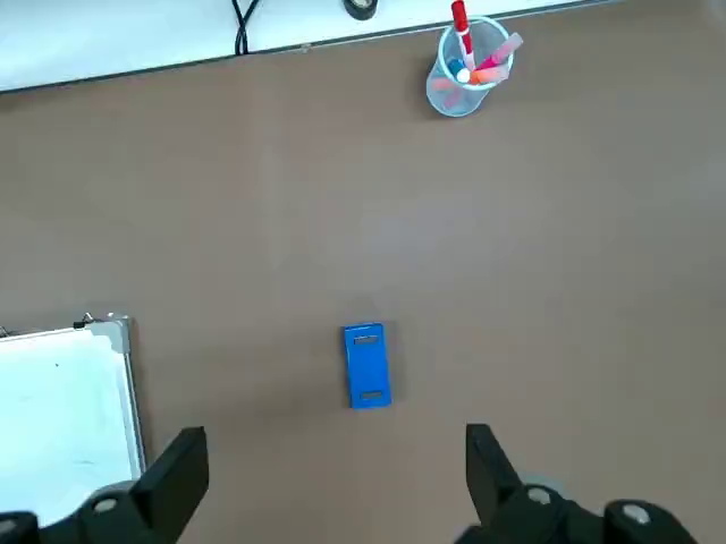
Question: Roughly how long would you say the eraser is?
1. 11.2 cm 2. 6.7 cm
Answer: 1

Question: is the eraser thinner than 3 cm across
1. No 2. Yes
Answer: 1

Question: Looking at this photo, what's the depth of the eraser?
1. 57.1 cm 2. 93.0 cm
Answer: 1

